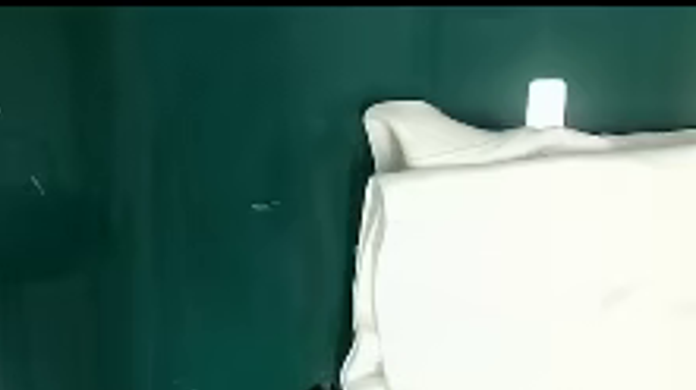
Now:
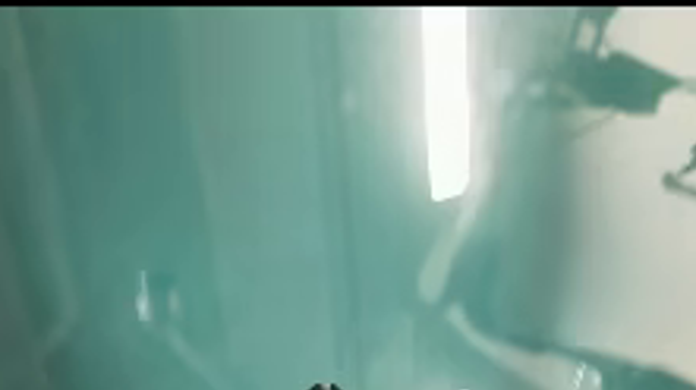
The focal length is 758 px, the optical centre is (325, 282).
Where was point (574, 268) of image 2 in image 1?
out of view
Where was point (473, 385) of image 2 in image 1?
out of view
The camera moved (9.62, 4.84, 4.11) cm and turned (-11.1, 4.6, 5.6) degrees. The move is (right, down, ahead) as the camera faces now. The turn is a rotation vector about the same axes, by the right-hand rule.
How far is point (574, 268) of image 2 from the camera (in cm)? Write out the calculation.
Same point in image 1: out of view, so can't triangulate
Depth ≈ 52.5 cm
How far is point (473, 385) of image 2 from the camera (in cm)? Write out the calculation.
Same point in image 1: out of view, so can't triangulate
Depth ≈ 51.9 cm
